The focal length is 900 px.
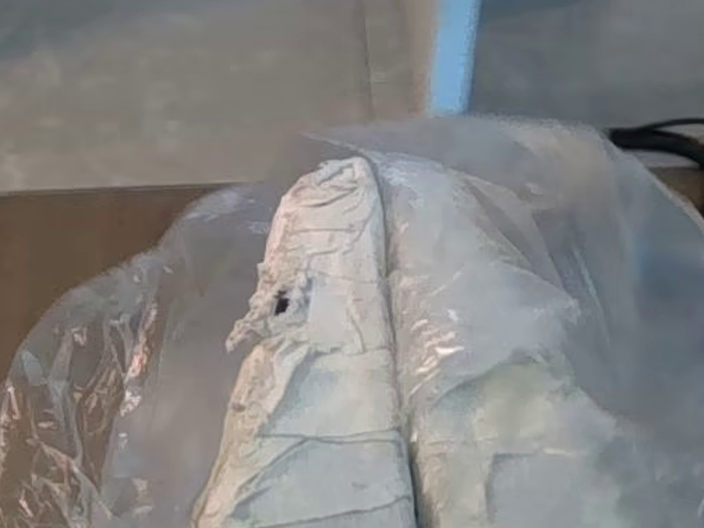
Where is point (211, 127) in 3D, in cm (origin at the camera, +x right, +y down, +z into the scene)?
(-17.6, -16.8, 109.0)

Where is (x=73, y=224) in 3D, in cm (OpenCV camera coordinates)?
(-31.6, -4.4, 98.9)

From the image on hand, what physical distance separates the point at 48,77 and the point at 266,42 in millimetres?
293

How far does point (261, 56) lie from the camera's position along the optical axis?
1177 mm

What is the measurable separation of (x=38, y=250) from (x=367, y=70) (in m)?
0.476

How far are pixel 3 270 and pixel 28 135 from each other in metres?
0.211

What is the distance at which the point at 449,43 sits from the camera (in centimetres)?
91.3

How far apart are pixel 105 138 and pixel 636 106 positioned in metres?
0.656

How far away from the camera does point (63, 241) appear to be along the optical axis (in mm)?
974

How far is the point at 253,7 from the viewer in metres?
1.245

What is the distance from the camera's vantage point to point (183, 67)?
3.820 ft

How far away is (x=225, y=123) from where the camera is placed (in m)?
1.094

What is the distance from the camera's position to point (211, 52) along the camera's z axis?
1181mm

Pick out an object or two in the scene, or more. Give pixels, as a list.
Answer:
- trash bag (633, 438)

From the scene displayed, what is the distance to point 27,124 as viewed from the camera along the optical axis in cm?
109.2
